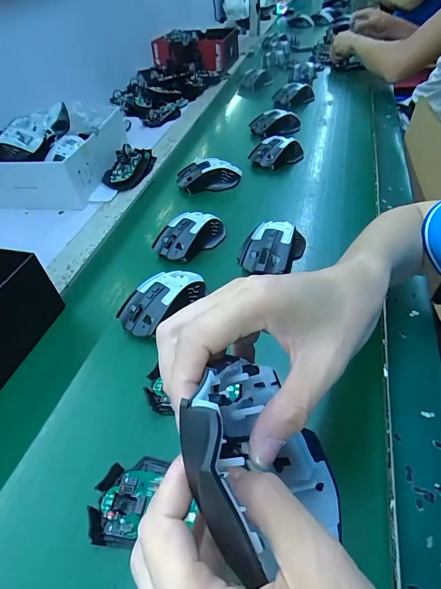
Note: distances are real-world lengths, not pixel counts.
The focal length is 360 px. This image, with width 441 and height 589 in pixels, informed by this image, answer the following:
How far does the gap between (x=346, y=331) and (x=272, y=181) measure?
0.512 meters

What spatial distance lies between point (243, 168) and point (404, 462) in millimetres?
530

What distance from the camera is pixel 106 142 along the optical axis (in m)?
0.676

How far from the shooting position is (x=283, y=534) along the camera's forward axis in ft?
0.416

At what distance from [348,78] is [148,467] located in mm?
1073

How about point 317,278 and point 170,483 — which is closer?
point 170,483

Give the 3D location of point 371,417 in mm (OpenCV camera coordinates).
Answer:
(141, 115, 332)

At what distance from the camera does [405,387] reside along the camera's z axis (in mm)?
338

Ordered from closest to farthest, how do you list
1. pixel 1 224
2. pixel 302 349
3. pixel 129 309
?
pixel 302 349, pixel 129 309, pixel 1 224

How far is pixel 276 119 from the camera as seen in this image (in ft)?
2.446

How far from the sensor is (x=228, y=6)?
1.729m

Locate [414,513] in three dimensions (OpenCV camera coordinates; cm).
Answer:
(14.6, 16.5, 26.8)

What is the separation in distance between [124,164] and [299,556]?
682mm

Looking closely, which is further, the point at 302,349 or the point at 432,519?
the point at 432,519

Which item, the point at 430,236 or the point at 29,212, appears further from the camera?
the point at 29,212

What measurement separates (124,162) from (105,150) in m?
0.040

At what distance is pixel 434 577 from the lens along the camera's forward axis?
0.241 meters

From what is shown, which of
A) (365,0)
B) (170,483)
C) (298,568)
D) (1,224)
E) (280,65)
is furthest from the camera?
(365,0)

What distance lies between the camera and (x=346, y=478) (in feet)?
1.022

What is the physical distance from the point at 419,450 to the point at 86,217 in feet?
1.847

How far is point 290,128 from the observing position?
76.3 cm

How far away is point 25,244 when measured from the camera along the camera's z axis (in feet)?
1.897

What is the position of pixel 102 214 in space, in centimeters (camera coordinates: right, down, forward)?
(-20.2, -13.6, 60.9)
